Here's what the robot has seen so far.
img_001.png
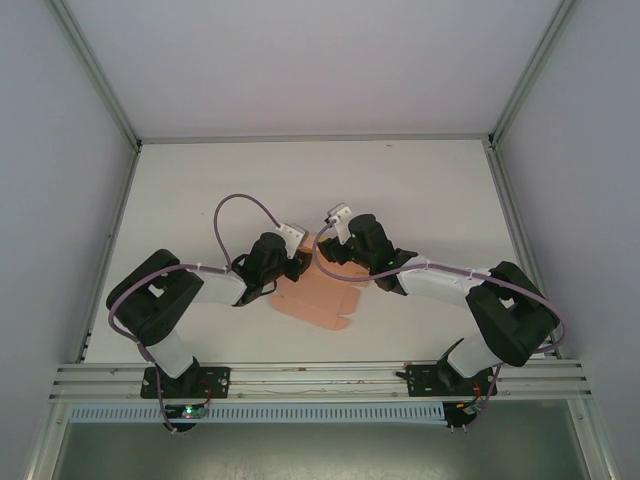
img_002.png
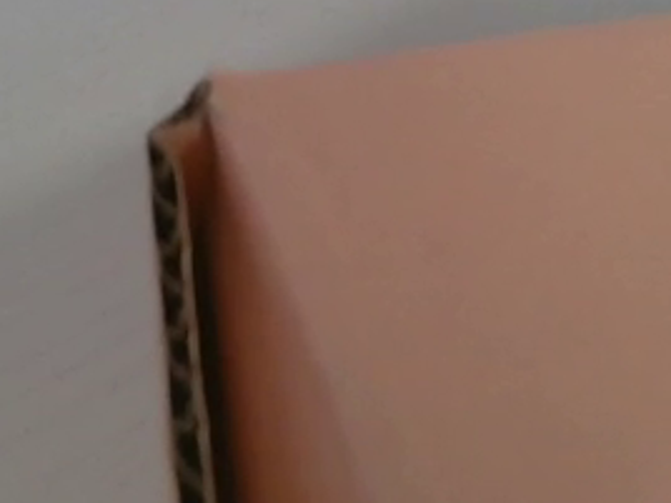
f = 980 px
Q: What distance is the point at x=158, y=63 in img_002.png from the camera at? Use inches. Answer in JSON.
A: {"value_in": 6.8}
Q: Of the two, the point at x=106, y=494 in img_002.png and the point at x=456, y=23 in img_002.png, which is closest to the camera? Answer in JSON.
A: {"value": "point at x=106, y=494 in img_002.png"}
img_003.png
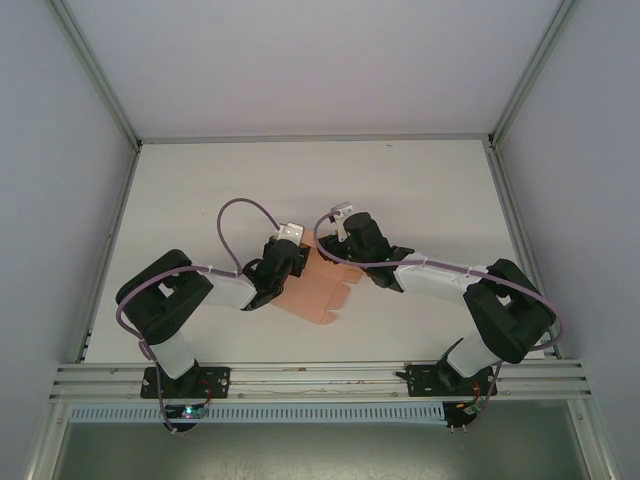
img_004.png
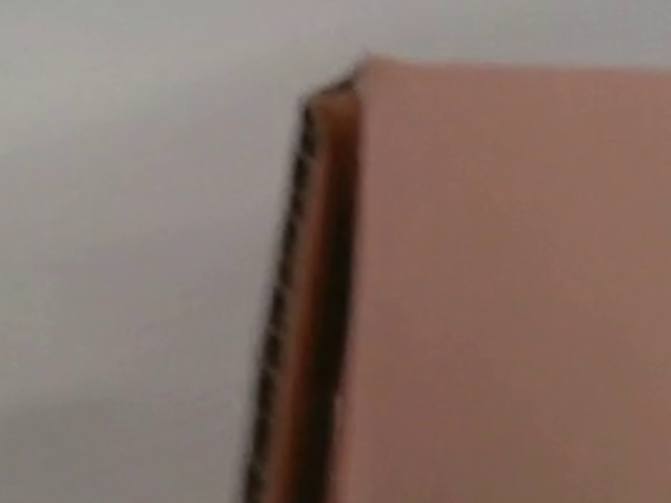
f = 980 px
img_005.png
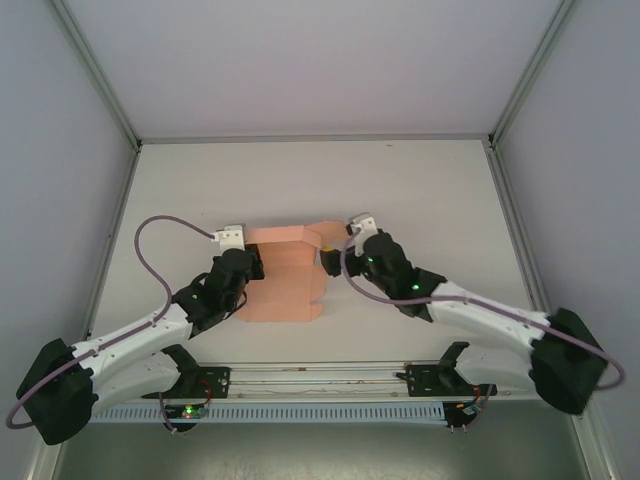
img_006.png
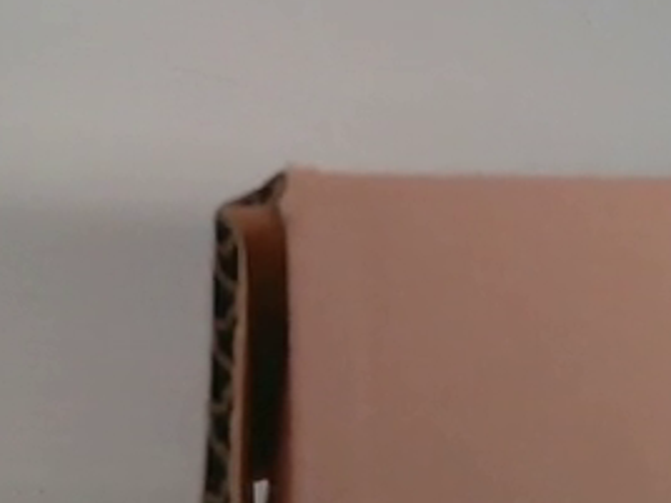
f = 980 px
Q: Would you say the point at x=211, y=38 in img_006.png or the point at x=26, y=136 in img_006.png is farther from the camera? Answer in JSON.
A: {"value": "point at x=211, y=38 in img_006.png"}
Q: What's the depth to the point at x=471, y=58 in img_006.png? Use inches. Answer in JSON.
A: {"value_in": 14.6}
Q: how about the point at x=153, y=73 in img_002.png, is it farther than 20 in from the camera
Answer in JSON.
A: {"value": false}
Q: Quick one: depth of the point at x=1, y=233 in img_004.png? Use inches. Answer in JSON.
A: {"value_in": 6.4}
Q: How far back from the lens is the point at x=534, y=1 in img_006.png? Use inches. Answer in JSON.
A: {"value_in": 15.9}
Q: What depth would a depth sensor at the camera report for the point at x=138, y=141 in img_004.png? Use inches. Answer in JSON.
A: {"value_in": 6.8}
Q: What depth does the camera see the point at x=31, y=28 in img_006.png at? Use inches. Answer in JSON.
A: {"value_in": 12.5}
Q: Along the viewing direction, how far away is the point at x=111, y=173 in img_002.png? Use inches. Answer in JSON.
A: {"value_in": 6.3}
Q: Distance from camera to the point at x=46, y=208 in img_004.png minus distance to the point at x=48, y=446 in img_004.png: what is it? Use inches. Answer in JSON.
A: {"value_in": 0.9}
